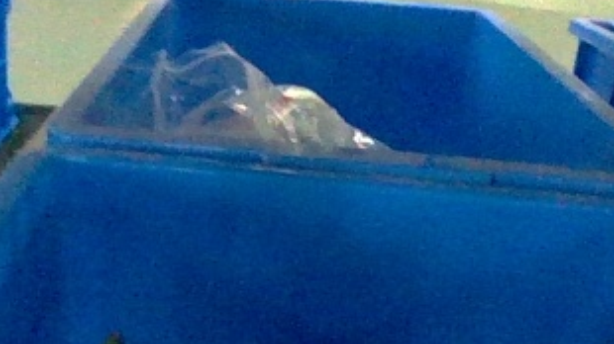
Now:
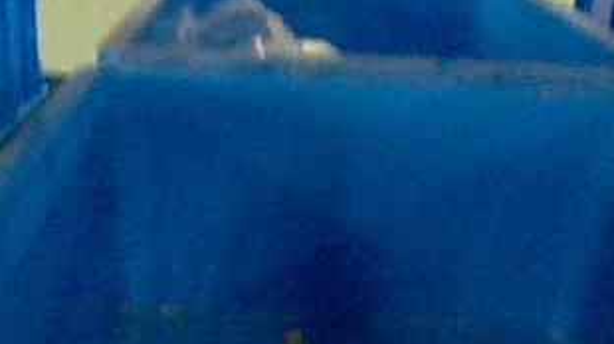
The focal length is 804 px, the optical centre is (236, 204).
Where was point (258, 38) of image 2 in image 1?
[236, 92]
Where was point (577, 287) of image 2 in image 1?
out of view
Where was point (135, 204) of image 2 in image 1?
[85, 300]
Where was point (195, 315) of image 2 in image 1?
out of view
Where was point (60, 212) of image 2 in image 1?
out of view
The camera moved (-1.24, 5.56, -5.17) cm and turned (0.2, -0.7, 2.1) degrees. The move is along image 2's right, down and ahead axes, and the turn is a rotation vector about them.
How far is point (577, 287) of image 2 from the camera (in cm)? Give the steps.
Same point in image 1: out of view, so can't triangulate
Estimated depth ≈ 46.5 cm
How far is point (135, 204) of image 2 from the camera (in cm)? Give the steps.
Same point in image 1: (85, 300)
Lens distortion: small
Without the rotation = (85, 300) rotated by (-0.2, 0.7, -2.1) degrees = (99, 308)
Disparity in y = 308 - 204 = 104 px
Pixels from centre = 308 - 204 = 104 px
Depth = (focal length * move down - pixels from centre * move ahead) / disparity = (804 * 5.56 - 104 * (-5.17)) / 104 = (4470.24 - (-537.68)) / 104 = 5007.92 / 104 = 48.2 cm
